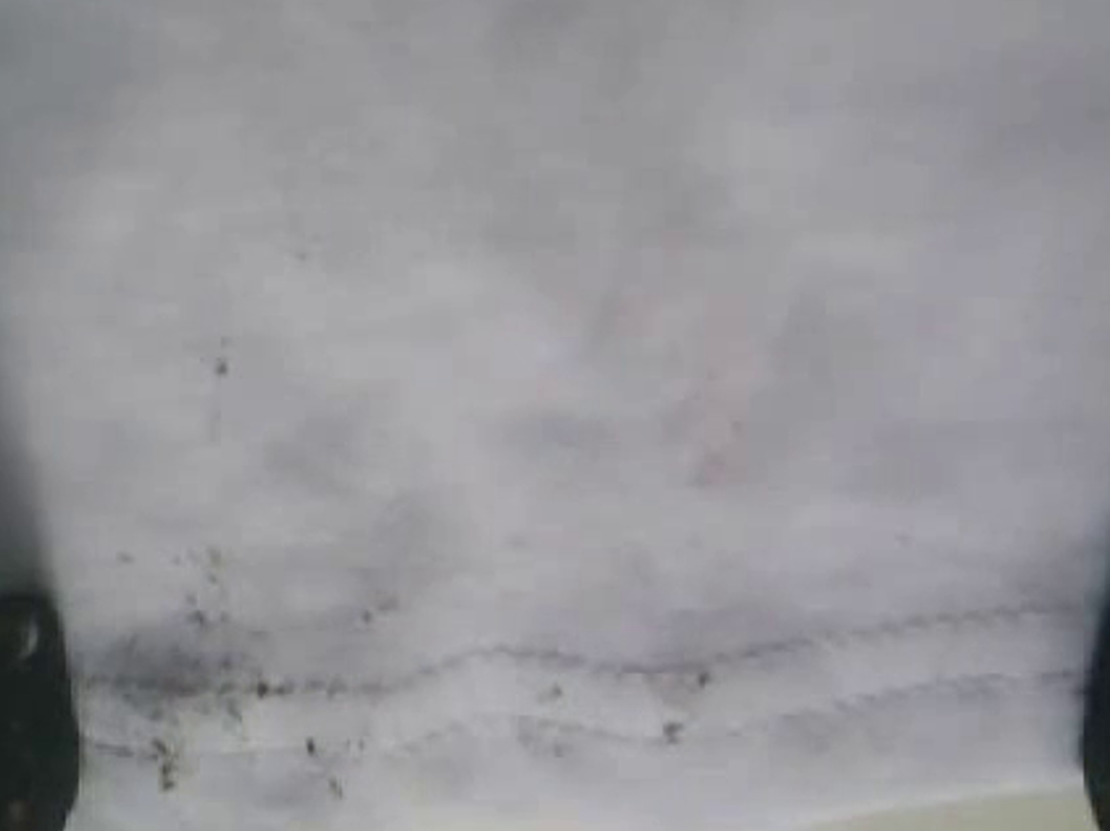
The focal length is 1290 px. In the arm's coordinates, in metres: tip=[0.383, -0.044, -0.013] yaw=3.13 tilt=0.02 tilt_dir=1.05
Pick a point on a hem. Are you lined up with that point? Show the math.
Hem: pixel (579, 698)
Going straight down, the gripper lands at: (592, 696)
Error right in the image ≈ -0.001 m
Error up in the image ≈ 0.000 m
Image right, in the arm's axes = (cos(yaw), sin(yaw)) = (cos(3.13), sin(3.13)) = (-1.000, 0.012)
Image up, in the arm's axes = (-sin(yaw), cos(yaw)) = (-0.012, -1.000)
Move = error right * image right + error up * image up = -0.001 * (-1.000, 0.012) + 0.000 * (-0.012, -1.000) = (0.001, 0.000) m
Target = tip + move = (0.383, -0.044) + (0.001, 0.000) = (0.384, -0.044) m
Length of the move = sqrt(0.001^2 + 0.000^2) = 0.001 m
Lined up (within 0.02 m)? 0.001 < 0.02, so yes
